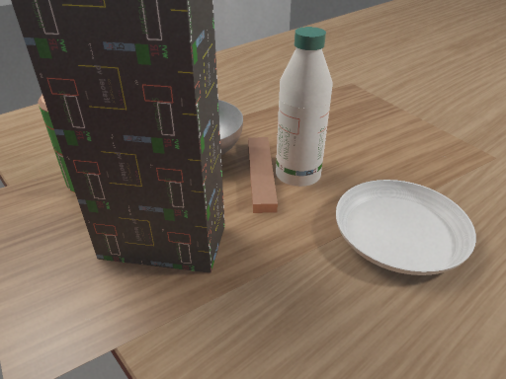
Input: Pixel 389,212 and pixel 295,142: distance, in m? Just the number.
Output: 0.125
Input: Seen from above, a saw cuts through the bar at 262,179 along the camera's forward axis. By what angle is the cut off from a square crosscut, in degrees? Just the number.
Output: 87
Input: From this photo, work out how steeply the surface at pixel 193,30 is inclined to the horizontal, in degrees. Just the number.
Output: 89
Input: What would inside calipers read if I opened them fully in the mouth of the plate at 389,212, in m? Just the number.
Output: 0.130
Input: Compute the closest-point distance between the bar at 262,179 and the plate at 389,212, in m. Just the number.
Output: 0.061
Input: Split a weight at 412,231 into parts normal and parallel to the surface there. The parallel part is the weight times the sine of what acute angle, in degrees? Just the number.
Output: 0
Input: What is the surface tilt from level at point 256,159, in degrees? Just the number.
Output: 0
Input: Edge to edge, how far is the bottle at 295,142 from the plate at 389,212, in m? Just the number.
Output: 0.047
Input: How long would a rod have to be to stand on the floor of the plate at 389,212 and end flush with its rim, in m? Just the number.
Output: 0.015
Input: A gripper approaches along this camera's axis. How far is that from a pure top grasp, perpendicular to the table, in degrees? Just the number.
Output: 52
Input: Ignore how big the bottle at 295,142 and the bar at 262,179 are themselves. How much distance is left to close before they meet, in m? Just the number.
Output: 0.005
